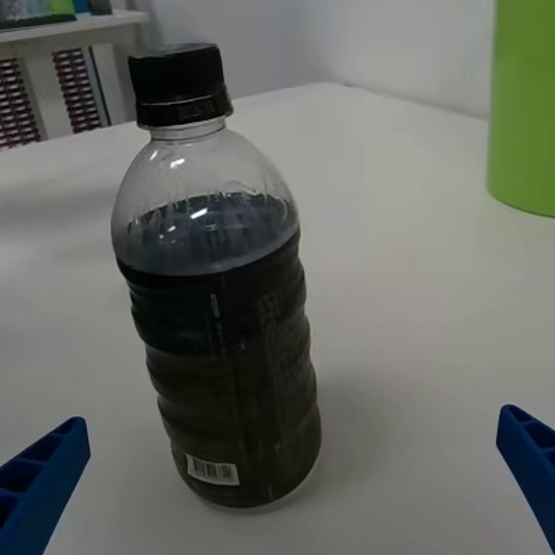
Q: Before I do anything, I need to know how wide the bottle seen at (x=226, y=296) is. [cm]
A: I'd estimate 6.1 centimetres.
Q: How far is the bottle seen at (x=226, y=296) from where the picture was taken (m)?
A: I'd estimate 0.180 metres.
